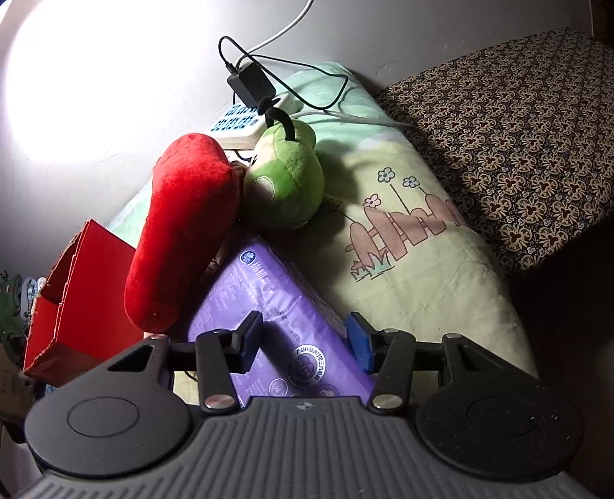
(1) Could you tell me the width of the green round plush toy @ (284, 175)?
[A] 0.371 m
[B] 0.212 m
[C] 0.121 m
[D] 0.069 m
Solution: D
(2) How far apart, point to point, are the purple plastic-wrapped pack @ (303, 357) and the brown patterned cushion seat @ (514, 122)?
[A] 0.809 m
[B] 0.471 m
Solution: B
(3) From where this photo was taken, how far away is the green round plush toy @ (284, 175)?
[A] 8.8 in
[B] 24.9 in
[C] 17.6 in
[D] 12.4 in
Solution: A
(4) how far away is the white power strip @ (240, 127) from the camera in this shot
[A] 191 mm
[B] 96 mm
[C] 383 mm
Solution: C
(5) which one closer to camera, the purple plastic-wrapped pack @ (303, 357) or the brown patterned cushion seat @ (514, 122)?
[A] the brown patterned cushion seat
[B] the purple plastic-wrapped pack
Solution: B
